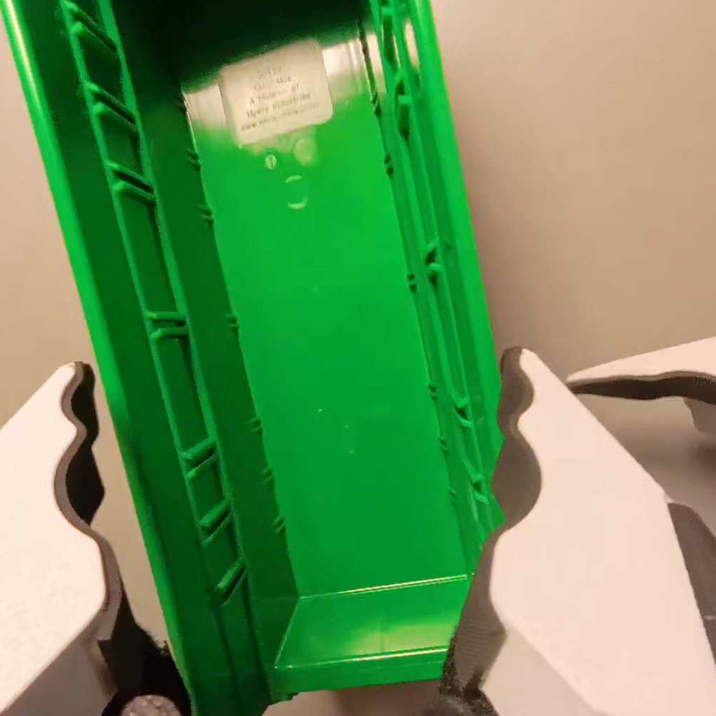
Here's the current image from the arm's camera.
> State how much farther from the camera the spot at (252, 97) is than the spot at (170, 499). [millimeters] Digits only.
64
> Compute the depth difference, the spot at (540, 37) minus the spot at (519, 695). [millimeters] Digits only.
198
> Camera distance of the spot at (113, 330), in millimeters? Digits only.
144
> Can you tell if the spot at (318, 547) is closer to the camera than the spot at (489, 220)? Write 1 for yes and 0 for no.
1
